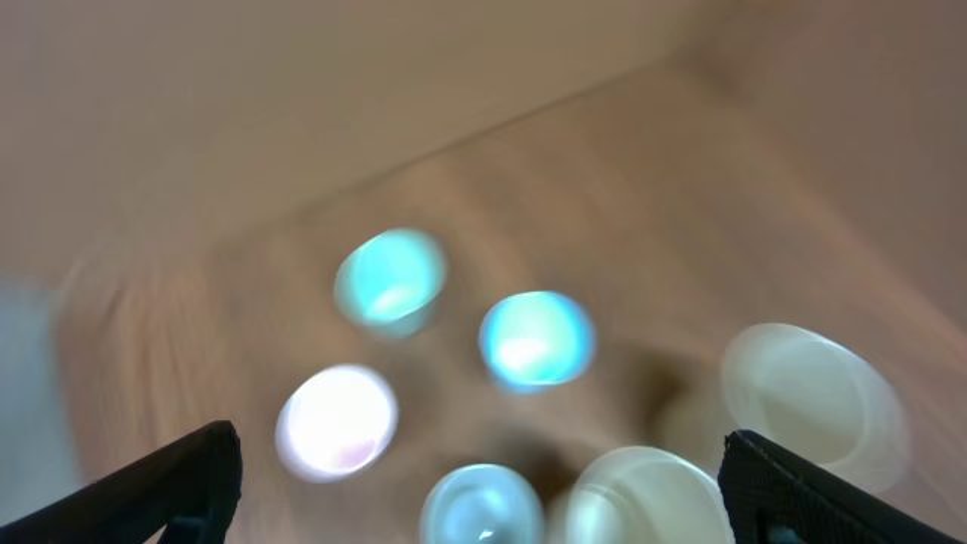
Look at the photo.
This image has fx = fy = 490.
From this vantage point, how far off is the blue bowl at pixel <535, 330>?
A. 10 centimetres
B. 83 centimetres
C. 21 centimetres
D. 42 centimetres
D
To center the gripper on the blue bowl at pixel <535, 330>, go left or right?
A. left
B. right
B
Along the viewing direction, how far away is the blue cup at pixel <481, 506>?
A. 23 centimetres
B. 37 centimetres
B
